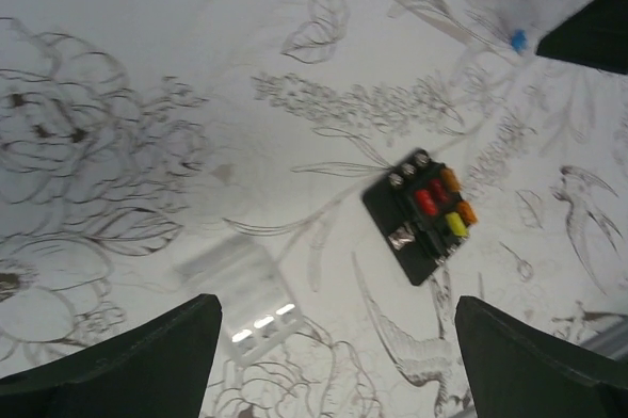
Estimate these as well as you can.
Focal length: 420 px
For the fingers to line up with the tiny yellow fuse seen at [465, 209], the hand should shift 100 mm to the right.
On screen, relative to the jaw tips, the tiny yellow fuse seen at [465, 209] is higher.
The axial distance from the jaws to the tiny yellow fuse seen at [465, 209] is 145 mm.
